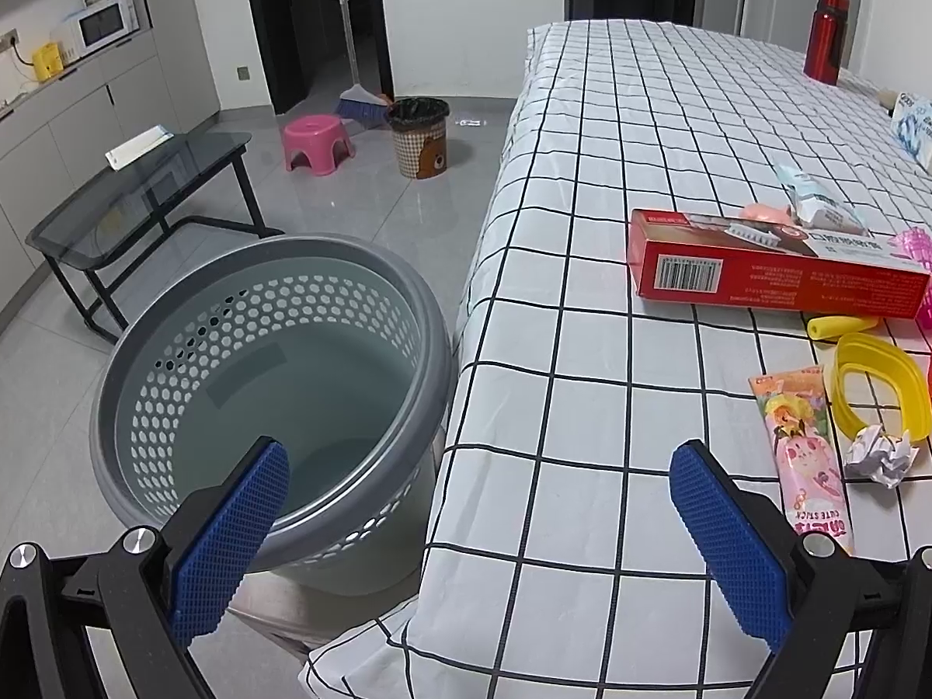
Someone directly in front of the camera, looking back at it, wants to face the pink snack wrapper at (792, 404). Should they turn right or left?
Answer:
left
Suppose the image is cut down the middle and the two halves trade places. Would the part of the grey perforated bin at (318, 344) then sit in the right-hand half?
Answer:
yes
